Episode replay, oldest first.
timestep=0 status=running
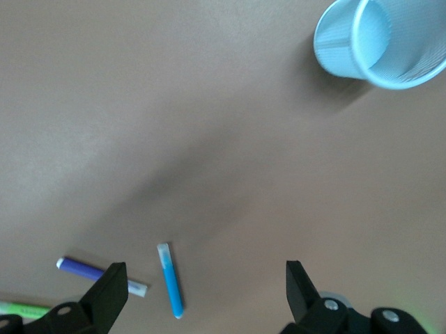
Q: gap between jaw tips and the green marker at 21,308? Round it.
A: roughly 43 cm
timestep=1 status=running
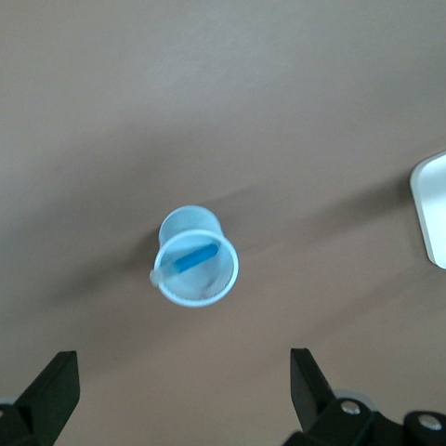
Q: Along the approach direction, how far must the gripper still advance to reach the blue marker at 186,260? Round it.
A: roughly 29 cm
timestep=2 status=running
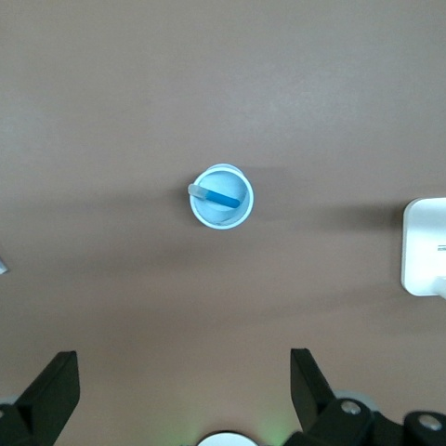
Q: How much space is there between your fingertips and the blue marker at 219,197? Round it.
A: roughly 41 cm
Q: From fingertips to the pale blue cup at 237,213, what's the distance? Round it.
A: roughly 41 cm
